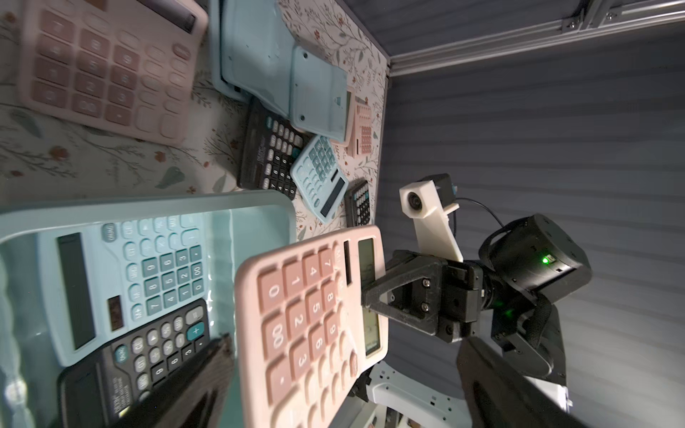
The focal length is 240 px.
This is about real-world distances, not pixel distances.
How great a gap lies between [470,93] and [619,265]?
50.6 cm

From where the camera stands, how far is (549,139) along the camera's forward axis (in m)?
0.577

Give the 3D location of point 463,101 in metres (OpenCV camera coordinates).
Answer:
(0.343, -0.297, 0.676)

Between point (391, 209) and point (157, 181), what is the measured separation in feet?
2.145

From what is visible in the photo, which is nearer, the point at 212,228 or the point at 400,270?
the point at 400,270

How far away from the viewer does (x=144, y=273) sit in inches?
10.21

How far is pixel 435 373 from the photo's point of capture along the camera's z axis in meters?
0.762

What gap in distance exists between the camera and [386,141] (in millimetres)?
811

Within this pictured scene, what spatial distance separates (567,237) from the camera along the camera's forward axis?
231mm

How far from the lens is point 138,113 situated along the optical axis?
24.6 cm

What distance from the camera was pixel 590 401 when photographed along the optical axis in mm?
556

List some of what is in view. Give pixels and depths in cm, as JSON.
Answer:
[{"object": "storage box", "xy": [148, 204], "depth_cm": 15.8}]

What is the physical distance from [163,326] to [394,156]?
71.1cm

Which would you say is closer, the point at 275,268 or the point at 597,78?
the point at 275,268

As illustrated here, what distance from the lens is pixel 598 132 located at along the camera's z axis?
0.531m

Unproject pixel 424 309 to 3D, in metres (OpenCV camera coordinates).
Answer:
(0.075, 0.082, 0.218)

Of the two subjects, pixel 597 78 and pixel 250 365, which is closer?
pixel 250 365

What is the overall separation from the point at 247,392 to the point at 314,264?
64 millimetres
